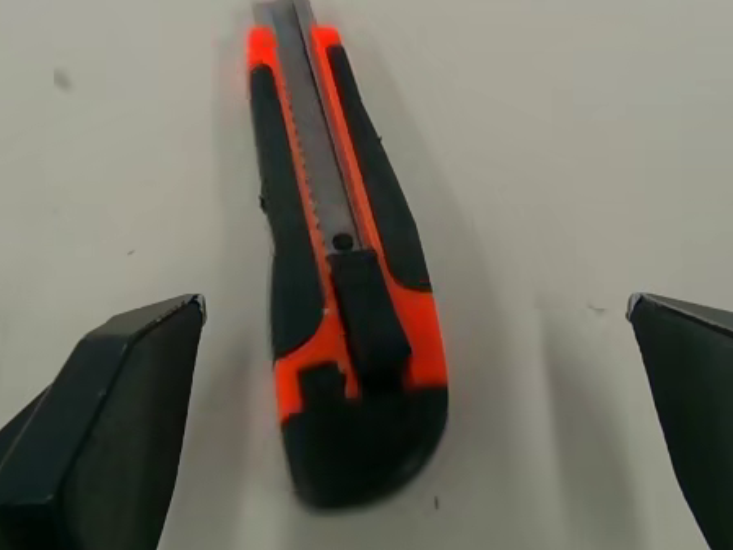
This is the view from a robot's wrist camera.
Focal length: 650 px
Question: Determine whether the point at (x=650, y=371) or the point at (x=381, y=457) is closer to the camera.
Answer: For the point at (x=650, y=371) versus the point at (x=381, y=457), closer to the camera is the point at (x=650, y=371).

Question: Measure how far the point at (x=381, y=457) and the point at (x=353, y=206) are from each other.
Answer: The point at (x=353, y=206) lies at a distance from the point at (x=381, y=457) of about 2.4 inches.

Question: Depth estimate for the point at (x=353, y=206), please.
Answer: The distance from the camera to the point at (x=353, y=206) is 6.1 inches.

Question: How far away from the viewer does the point at (x=288, y=61) sit?
Answer: The camera sees the point at (x=288, y=61) at a depth of 7.2 inches.

Question: Depth reading at the point at (x=475, y=286)?
Answer: Seen from the camera, the point at (x=475, y=286) lies at a depth of 6.5 inches.

Question: Is the point at (x=404, y=337) in excess of 10 inches from the lens? Write 1 for yes and 0 for no.
Answer: 0

